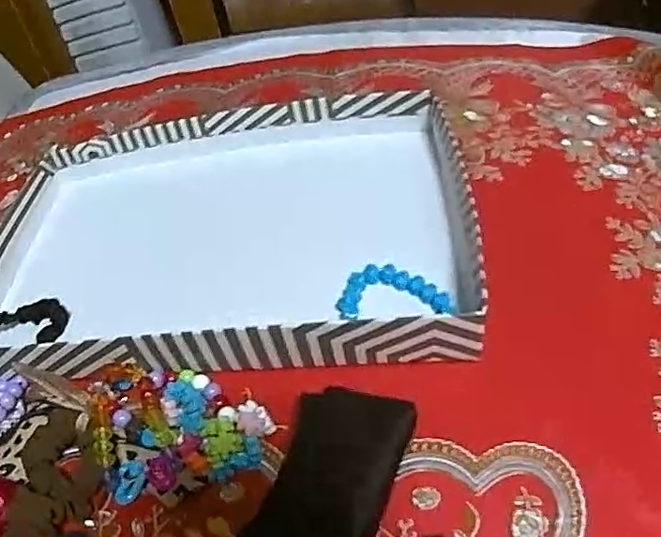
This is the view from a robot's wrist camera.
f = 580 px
Depth-wise, the spot at (x=414, y=116) exceeds the spot at (x=516, y=462) by 7.6 in.
Depth-wise, the spot at (x=63, y=357) exceeds the spot at (x=175, y=469) by 1.8 in.
Depth-wise, the spot at (x=630, y=26) exceeds the spot at (x=444, y=350) by 20.5 in.
From where the picture was taken, the spot at (x=230, y=201) is about 16.1 in away.
The spot at (x=630, y=26) and the spot at (x=175, y=469) are 37.3 in apart.
Between the spot at (x=230, y=201) and the spot at (x=63, y=357), the distance is 6.7 in.
